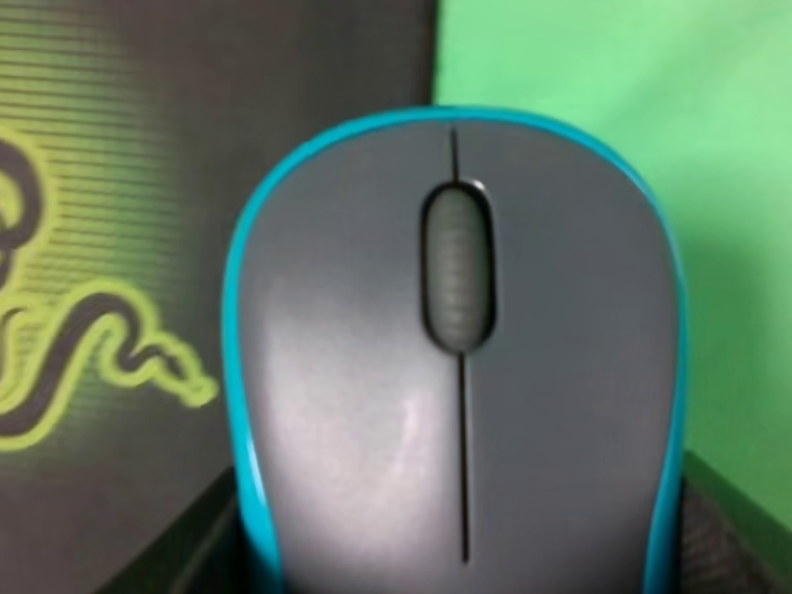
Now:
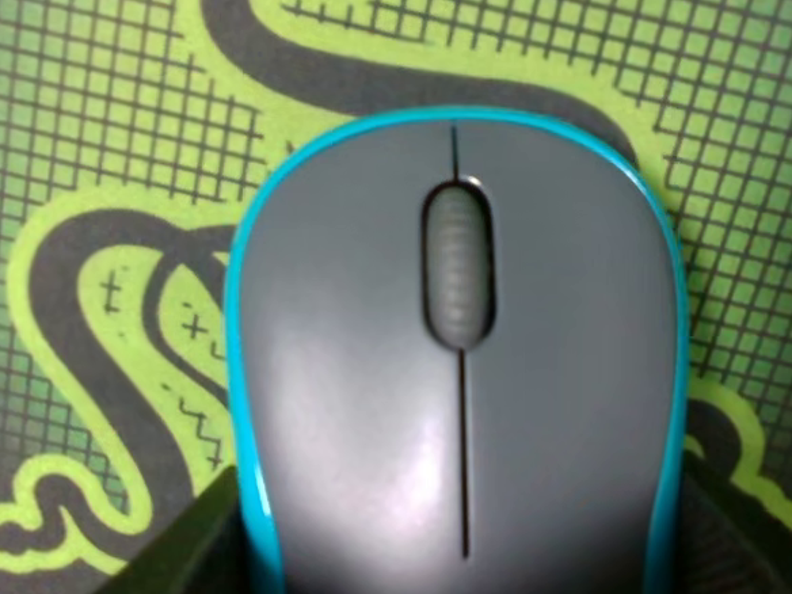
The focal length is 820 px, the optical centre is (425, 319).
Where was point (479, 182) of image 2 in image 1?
moved
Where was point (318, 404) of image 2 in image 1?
moved
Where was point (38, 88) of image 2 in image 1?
out of view
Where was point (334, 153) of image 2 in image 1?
moved
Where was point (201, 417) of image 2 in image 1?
out of view
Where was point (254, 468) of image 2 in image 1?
moved
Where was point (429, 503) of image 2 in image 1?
moved
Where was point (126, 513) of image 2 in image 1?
out of view
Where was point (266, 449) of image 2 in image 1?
moved
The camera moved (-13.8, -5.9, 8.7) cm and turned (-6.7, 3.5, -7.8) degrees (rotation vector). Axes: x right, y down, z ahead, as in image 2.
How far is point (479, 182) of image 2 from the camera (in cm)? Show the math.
Match in image 1: it moved, so can't triangulate
Estimated depth ~ 9.8 cm
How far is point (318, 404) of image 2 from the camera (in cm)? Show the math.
Match in image 1: it moved, so can't triangulate
Estimated depth ~ 9.4 cm
